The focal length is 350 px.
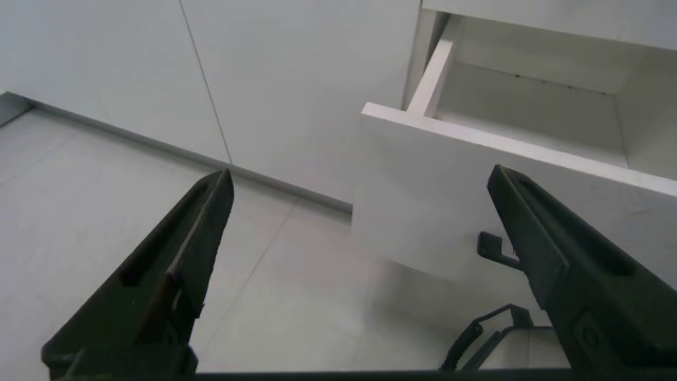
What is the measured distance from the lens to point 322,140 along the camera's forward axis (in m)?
0.680

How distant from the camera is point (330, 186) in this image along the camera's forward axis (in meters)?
0.771

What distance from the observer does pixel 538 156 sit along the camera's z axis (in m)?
0.267

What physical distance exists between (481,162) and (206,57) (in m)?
0.545

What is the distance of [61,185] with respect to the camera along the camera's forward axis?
37.10 inches

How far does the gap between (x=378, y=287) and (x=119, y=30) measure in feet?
2.396

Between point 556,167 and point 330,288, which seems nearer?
point 556,167

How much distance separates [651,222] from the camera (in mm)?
266

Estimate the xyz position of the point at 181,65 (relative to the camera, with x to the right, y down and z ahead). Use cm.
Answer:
(-29.3, -24.5, 67.9)

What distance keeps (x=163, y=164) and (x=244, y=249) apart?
0.377 metres

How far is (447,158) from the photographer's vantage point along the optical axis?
11.71 inches

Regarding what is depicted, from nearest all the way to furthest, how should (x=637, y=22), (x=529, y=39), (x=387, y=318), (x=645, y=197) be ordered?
(x=645, y=197)
(x=637, y=22)
(x=529, y=39)
(x=387, y=318)

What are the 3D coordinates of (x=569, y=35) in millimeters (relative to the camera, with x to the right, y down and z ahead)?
(391, -257, 571)

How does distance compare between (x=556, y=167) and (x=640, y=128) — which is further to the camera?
(x=640, y=128)

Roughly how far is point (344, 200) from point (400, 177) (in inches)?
17.48

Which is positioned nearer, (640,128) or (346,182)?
(640,128)

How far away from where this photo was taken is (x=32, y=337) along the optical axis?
0.701m

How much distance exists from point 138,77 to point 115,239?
0.384 meters

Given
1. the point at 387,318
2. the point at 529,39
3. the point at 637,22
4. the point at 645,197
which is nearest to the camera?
the point at 645,197

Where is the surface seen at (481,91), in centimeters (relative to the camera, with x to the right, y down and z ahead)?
(26.6, -17.9, 62.5)

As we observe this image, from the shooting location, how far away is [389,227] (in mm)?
398

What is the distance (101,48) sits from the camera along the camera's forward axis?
0.733 m

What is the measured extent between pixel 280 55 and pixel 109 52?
1.361ft
